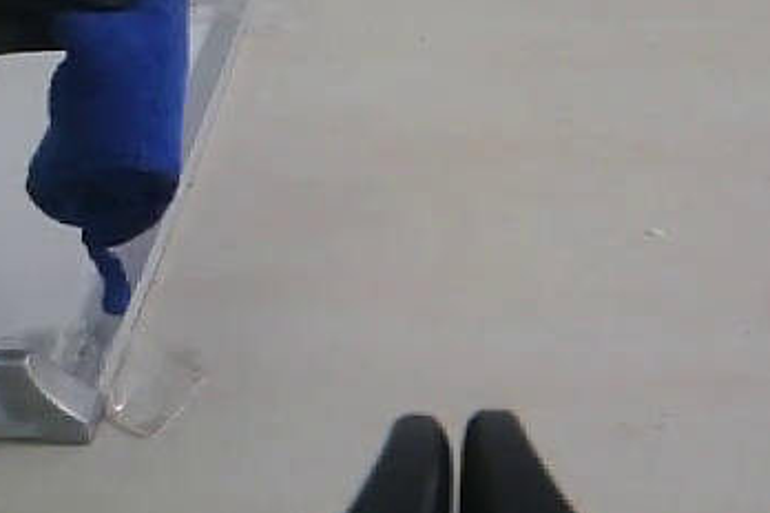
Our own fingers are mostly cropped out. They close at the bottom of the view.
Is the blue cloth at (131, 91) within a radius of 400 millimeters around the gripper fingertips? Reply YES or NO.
YES
